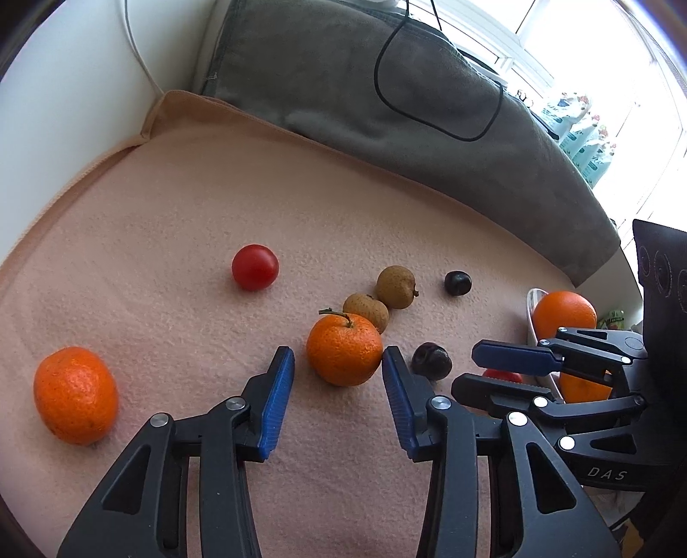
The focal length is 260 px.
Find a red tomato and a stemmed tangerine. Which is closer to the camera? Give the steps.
Red tomato: at (254, 267), depth ≈ 13.2 cm
Stemmed tangerine: at (345, 350), depth ≈ 11.2 cm
Comparison: 11.2 < 13.2
Closer: stemmed tangerine
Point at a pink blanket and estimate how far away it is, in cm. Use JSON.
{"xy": [172, 223], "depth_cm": 14.5}
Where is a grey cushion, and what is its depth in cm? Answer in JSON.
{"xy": [387, 86], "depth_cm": 22.1}
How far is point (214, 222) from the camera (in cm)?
16.1
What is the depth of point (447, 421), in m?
0.07
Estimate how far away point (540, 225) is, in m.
0.35
